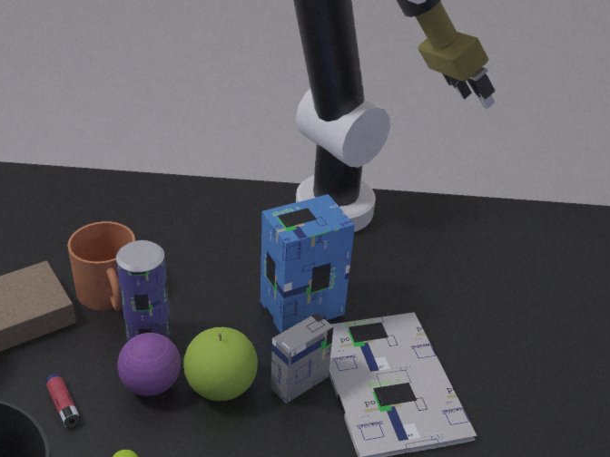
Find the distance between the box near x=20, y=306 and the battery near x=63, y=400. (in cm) 15.0
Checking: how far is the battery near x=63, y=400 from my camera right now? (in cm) 82.9
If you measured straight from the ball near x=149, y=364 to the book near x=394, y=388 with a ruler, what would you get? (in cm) 27.7
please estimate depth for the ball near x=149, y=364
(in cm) 82.1
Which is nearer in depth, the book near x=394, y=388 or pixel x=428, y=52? book near x=394, y=388
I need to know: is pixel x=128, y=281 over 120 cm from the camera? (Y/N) N
